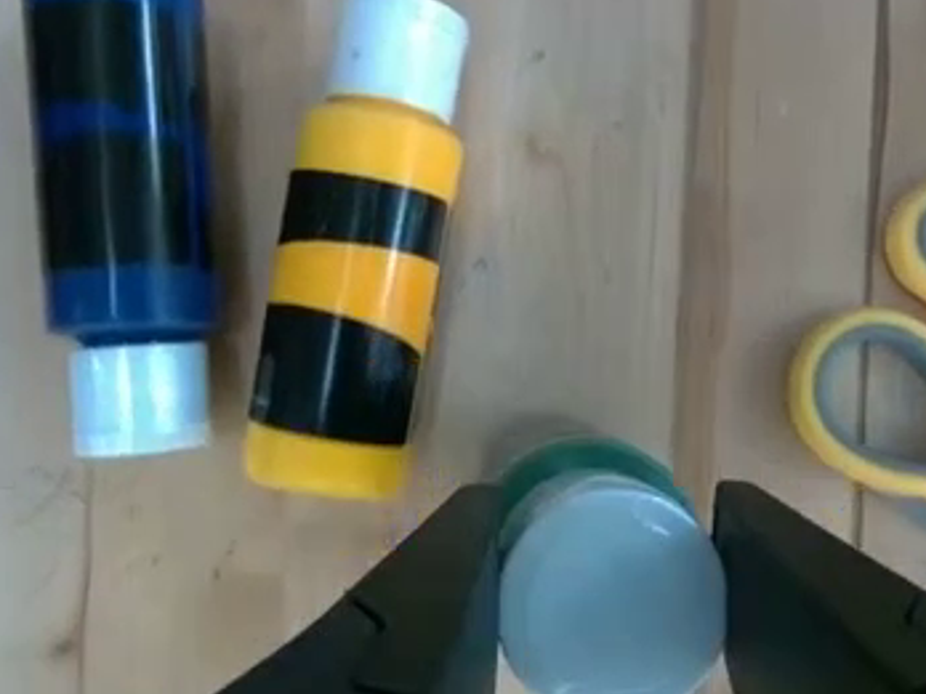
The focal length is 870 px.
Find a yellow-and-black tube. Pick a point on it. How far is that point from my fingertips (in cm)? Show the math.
Where the fingertips would meet: pixel (621, 536), depth ≈ 10.9 cm
Yellow-and-black tube: pixel (371, 192), depth ≈ 16.5 cm
Forward = object depth − fingertip depth = 16.5 − 10.9 = 5.6 cm
Right of the fingertips ≈ -4.2 cm
Down from the fingertips ≈ -5.6 cm
Distance = √(forward² + right² + down²) = √(5.6² + (-4.2)² + (-5.6)²) = 9.0 cm
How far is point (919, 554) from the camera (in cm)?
20.5
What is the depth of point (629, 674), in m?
0.096
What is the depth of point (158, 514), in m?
0.197
